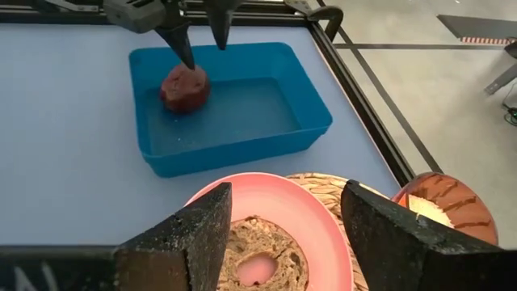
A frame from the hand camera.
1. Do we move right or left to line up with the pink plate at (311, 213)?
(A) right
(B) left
(A)
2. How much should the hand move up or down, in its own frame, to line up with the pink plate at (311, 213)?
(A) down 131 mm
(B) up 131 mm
(A)
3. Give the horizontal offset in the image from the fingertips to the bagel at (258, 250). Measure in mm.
Left 12 mm
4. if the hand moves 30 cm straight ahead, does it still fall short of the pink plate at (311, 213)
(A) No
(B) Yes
(A)
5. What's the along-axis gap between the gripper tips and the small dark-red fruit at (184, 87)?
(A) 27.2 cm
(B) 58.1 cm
(A)
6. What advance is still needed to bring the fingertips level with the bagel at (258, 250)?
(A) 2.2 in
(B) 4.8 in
(B)
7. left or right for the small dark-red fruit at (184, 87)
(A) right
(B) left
(B)
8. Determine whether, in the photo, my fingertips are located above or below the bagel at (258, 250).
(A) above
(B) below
(A)
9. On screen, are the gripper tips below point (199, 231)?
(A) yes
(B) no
(B)
